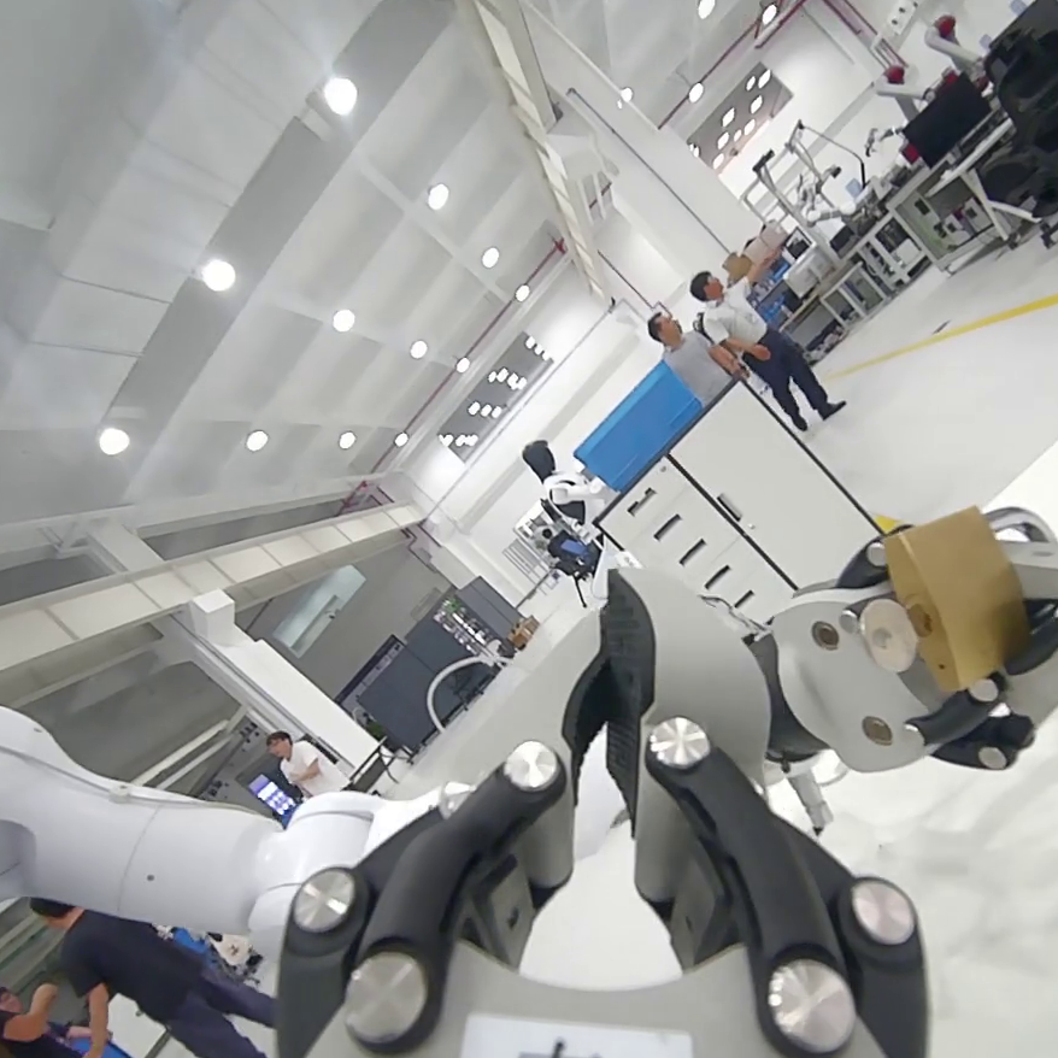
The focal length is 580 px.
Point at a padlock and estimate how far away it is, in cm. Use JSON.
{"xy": [958, 600], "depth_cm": 16.1}
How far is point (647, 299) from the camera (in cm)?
575.6
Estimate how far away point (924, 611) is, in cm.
16.7
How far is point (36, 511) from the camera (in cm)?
329.8
